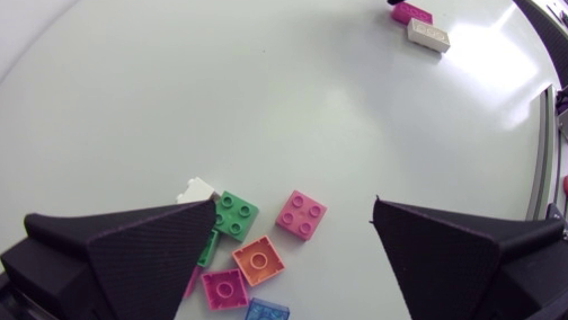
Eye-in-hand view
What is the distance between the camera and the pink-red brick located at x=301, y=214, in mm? 199
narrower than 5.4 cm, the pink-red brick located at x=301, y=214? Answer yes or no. yes
